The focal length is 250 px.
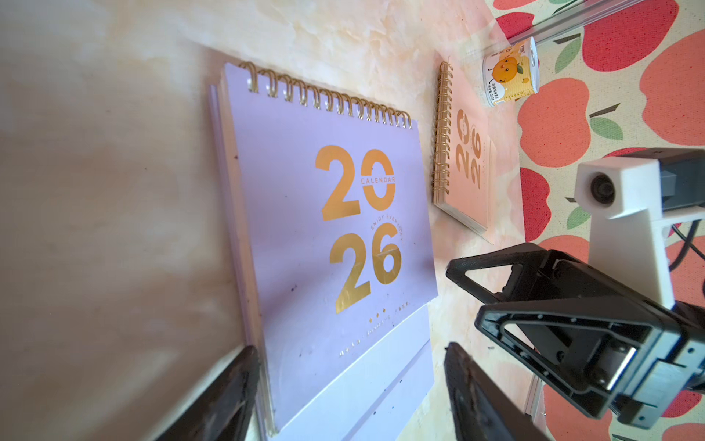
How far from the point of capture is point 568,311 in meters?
0.14

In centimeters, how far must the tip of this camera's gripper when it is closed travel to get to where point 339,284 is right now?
3.4

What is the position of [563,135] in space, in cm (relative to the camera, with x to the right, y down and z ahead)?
(50.3, -17.7, 57.5)

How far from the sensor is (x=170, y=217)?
8.8 cm

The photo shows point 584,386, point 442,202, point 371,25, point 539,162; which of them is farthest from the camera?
point 539,162

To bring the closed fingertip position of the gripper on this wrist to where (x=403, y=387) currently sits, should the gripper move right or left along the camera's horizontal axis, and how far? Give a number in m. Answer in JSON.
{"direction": "right", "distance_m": 0.040}

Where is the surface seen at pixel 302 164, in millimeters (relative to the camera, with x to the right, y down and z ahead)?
(-21, -22, 111)

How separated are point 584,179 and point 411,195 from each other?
0.346 feet

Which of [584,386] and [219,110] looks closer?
[219,110]

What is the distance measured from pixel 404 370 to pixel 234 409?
13.9 cm

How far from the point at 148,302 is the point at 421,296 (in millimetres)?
157

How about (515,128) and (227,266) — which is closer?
(227,266)

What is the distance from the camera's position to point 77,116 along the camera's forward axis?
2.88 inches

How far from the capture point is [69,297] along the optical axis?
0.07 m

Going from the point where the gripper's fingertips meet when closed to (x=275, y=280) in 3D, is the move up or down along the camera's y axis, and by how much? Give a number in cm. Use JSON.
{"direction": "up", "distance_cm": 2.6}

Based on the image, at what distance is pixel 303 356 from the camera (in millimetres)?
103

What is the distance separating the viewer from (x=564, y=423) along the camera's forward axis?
0.63 m

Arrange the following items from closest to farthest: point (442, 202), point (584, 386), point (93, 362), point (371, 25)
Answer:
point (93, 362) → point (584, 386) → point (371, 25) → point (442, 202)

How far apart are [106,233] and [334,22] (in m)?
0.15

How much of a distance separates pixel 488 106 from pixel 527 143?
0.31m

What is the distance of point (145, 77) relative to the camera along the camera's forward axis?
8.5cm

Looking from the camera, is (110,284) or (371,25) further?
(371,25)

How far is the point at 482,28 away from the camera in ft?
1.34

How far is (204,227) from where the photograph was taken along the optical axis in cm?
9.6

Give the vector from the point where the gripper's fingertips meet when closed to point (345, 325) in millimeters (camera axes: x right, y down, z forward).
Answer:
(-2, 1, 28)

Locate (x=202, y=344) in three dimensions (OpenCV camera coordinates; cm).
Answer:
(-5.6, 4.6, 9.4)

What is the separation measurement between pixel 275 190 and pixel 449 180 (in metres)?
0.20
